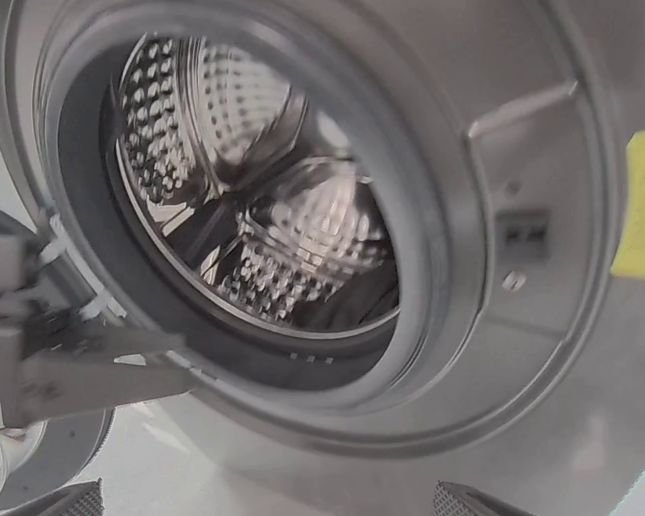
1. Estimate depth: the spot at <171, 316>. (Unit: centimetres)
It's about 35.5 centimetres away.
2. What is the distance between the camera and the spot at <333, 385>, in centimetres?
Looks like 27.2 centimetres.
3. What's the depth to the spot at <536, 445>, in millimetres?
It's roughly 196 millimetres from the lens.
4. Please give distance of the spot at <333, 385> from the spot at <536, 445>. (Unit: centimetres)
The distance is about 15.2 centimetres.
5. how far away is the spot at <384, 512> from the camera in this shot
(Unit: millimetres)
Roughly 372 millimetres.
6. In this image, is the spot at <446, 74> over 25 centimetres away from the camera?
no
